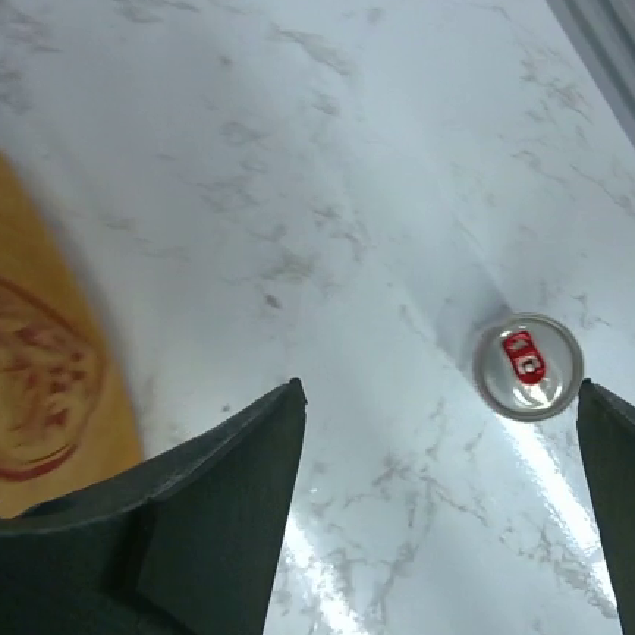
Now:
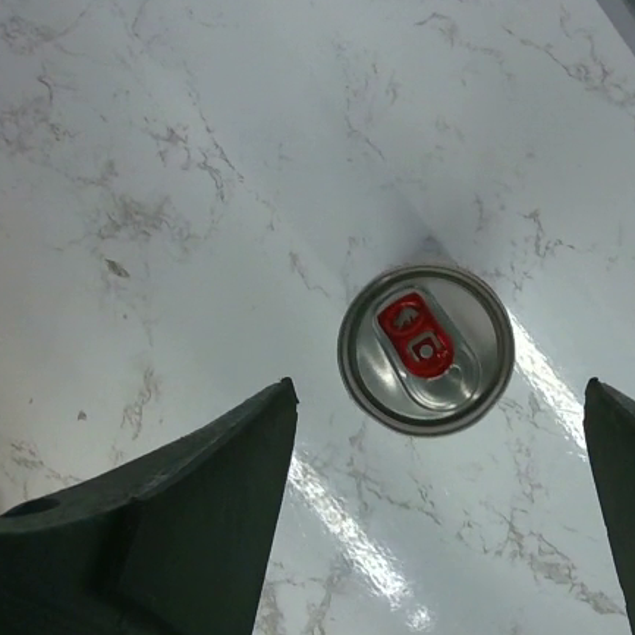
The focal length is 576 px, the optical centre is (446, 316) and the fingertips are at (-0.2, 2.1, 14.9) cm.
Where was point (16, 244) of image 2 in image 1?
[203, 275]
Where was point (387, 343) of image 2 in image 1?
[506, 360]
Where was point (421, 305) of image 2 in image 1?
[529, 338]
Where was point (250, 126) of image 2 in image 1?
[385, 212]
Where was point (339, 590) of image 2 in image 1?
[402, 573]
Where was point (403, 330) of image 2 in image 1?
[517, 350]
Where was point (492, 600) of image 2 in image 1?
[521, 596]
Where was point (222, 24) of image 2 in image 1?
[376, 141]
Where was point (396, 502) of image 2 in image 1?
[456, 505]
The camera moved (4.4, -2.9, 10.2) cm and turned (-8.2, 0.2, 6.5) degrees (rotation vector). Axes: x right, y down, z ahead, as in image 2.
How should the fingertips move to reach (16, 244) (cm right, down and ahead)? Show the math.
Same point in image 1: (203, 275)
Lens distortion: small
With the camera's turn undone = (203, 275) rotated by (8.2, -0.2, -6.5) degrees = (189, 220)
Shift in x = 189 − 16 = 173 px
Pixels from centre = 189 − 446 = -257 px
Depth = (focal length × move right − pixels from centre × move ahead) ÷ shift = (576 × 4.4 − (-257) × 10.2) ÷ 173 = (2534.4 − (-2621.4)) ÷ 173 = 5155.8 ÷ 173 = 29.8 cm
Right of the camera ≈ -22.6 cm
Down from the camera ≈ -3.8 cm
From the fingertips = (right, down, depth) − fingertips = (-22.6, -3.8, 29.8) − (-0.2, 2.1, 14.9) = (-22.4, -5.9, 14.9) cm
Between the fingers? no
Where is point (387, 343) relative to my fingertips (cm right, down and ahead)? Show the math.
Same point in image 1: (506, 360)
Lens distortion: small
With the camera's turn undone = (506, 360) rotated by (8.2, -0.2, -6.5) degrees = (504, 271)
Shift in x = 504 − 387 = 117 px
Pixels from centre = 504 − 446 = 58 px
Depth = (focal length × move right − pixels from centre × move ahead) ÷ shift = (576 × 4.4 − 58 × 10.2) ÷ 117 = (2534.4 − 591.6) ÷ 117 = 1942.8 ÷ 117 = 16.6 cm
Right of the camera = (x − centre x) × depth ÷ focal length = (387 − 446) × 16.6 ÷ 576 = -1.7 cm
Down from the camera = (y − centre y) × depth ÷ focal length = (343 − 316) × 16.6 ÷ 576 = 0.8 cm
From the fingertips = (right, down, depth) − fingertips = (-1.7, 0.8, 16.6) − (-0.2, 2.1, 14.9) = (-1.5, -1.3, 1.7) cm
Between the fingers? no
